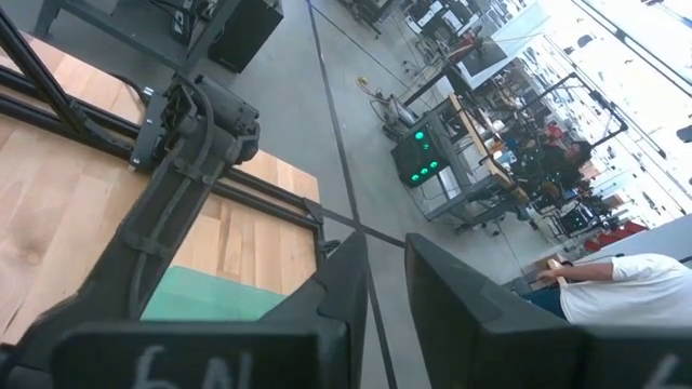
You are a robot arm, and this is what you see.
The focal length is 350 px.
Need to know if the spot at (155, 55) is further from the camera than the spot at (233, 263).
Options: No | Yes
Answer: Yes
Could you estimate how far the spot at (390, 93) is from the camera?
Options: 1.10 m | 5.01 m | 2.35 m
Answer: 5.01 m
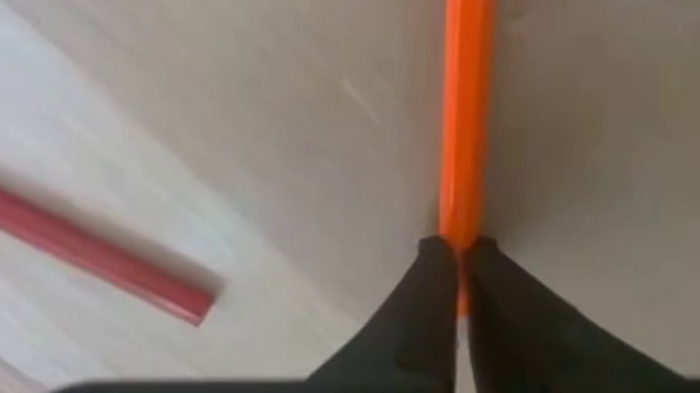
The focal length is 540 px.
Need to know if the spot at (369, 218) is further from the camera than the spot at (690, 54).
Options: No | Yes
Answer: Yes
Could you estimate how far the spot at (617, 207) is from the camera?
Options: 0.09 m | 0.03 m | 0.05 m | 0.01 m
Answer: 0.09 m
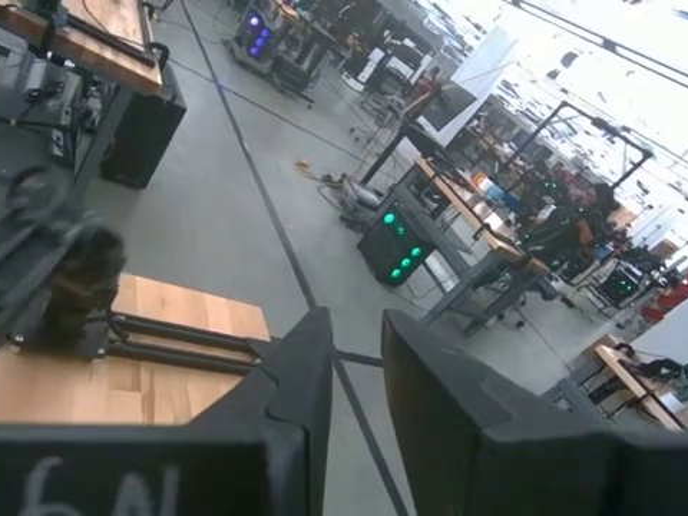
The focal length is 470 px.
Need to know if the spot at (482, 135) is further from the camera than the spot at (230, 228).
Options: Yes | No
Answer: Yes
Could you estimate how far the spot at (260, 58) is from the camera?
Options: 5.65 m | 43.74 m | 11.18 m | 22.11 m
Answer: 5.65 m
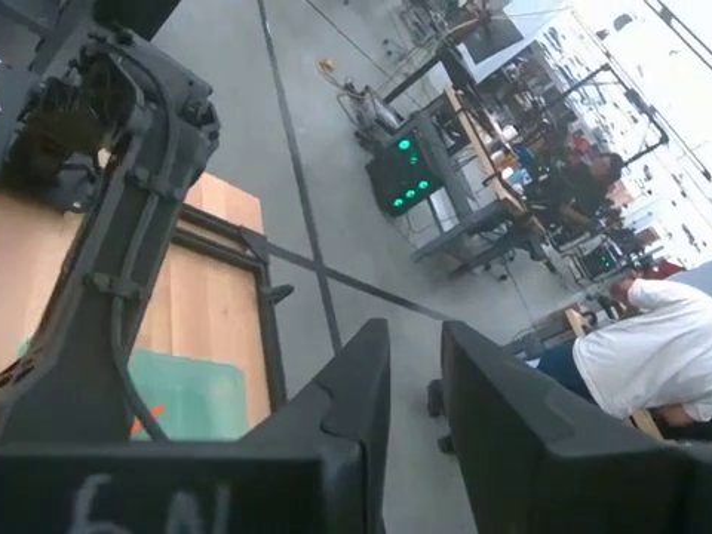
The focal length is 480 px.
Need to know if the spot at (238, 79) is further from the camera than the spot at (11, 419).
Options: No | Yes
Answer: Yes
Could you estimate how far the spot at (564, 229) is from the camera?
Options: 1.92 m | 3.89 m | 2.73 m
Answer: 3.89 m
